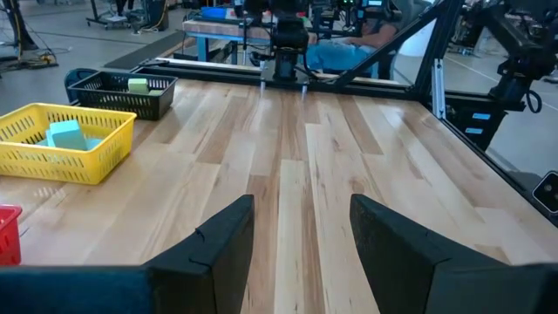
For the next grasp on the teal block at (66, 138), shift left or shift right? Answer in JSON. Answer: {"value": "left"}
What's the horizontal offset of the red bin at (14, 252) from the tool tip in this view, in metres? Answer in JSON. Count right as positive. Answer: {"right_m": -0.240}
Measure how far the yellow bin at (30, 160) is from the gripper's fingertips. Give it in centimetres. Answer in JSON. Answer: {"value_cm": 37.2}
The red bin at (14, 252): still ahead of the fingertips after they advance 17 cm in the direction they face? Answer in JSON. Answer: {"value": false}
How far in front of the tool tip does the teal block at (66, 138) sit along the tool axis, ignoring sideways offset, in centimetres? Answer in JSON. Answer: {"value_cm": 22.9}
